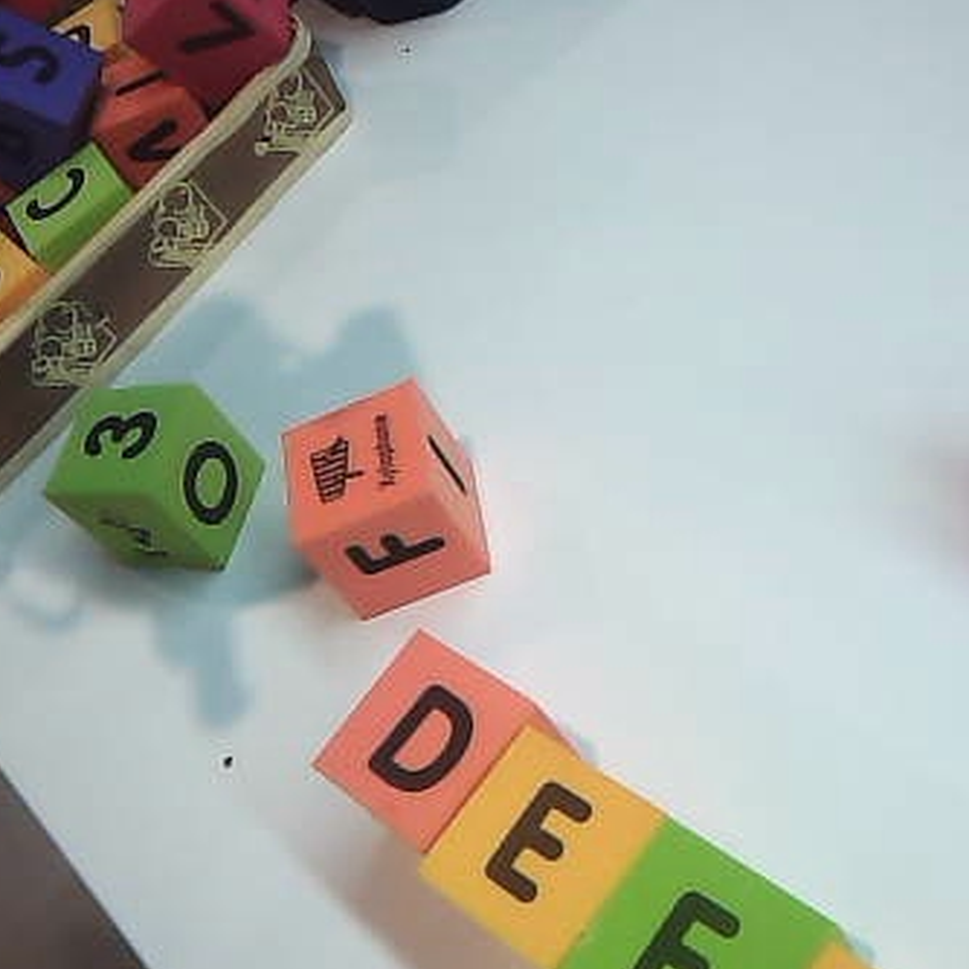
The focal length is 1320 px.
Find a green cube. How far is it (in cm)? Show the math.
Pixel: (152, 474)
Edges: (70, 435), (247, 509)
Span in pixels = √((247 - 70)² + (509 - 435)²) = 192 px
True span ≈ 7.0 cm
Depth = focal length · true span / span in pixels = 1320 · 7.0 / 192 = 48.1 cm
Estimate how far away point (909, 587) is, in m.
0.393
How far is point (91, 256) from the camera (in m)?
0.563
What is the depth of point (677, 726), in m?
0.399
